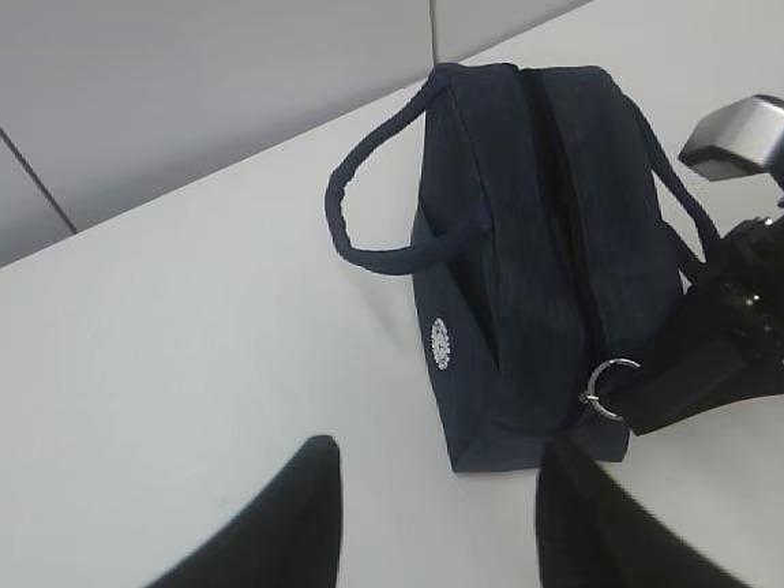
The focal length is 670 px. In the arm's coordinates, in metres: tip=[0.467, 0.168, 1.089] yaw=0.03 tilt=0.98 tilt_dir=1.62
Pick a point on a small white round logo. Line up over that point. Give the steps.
Small white round logo: pixel (439, 328)
Spot straight below the gripper: below the image
Offset right in the image ≈ -0.004 m
Offset up in the image ≈ 0.199 m
Image right, in the arm's axes = (cos(yaw), sin(yaw)) = (cos(0.03), sin(0.03)) = (1.000, 0.030)
Image up, in the arm's axes = (-sin(yaw), cos(yaw)) = (-0.030, 1.000)
Move = offset right * image right + offset up * image up = -0.004 * (1.000, 0.030) + 0.199 * (-0.030, 1.000) = (-0.010, 0.199) m
New position = tip + move = (0.467, 0.168) + (-0.010, 0.199) = (0.457, 0.367) m
Distance to move = sqrt((-0.010)^2 + 0.199^2) = 0.199 m
Lined up before the move (within 0.02 m)? 0.199 >= 0.02, so no
